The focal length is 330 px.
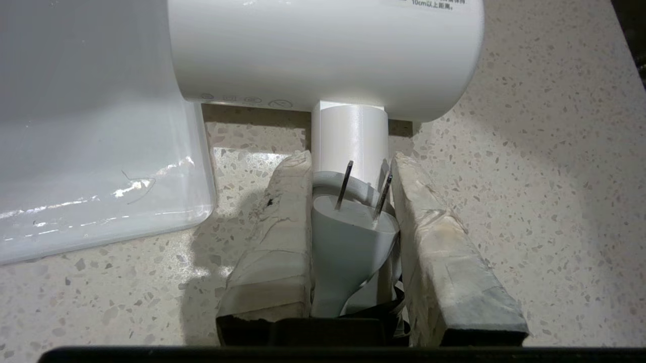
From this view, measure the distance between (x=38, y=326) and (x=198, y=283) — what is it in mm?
64

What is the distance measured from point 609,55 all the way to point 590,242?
6.46 inches

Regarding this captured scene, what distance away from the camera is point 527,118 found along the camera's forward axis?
0.23m

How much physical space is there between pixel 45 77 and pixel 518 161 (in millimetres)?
278

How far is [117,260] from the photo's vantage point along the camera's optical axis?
146 millimetres

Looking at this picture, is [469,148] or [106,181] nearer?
[106,181]

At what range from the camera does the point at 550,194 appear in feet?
0.72

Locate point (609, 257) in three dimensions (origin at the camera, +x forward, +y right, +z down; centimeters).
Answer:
(22.0, 19.5, 5.4)

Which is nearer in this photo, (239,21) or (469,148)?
(239,21)

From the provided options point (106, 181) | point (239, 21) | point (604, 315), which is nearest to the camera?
point (239, 21)

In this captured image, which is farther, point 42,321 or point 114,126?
point 114,126

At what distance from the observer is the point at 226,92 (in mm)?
143

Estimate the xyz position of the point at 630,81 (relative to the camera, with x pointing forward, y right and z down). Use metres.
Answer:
(0.268, 0.253, -0.081)

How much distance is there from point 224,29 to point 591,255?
26.1cm

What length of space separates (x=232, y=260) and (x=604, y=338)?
9.31 inches

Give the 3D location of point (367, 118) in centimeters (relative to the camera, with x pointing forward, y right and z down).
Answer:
(14.7, 1.9, -2.8)

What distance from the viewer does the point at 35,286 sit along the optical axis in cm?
13.6

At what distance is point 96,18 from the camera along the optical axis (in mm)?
169

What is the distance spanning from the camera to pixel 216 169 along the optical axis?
0.17 meters

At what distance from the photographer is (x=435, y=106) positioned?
0.15 m

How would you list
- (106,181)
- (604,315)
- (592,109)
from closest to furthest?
(106,181) < (604,315) < (592,109)

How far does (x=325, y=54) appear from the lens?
13.2 centimetres

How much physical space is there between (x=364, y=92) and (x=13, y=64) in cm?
17.1
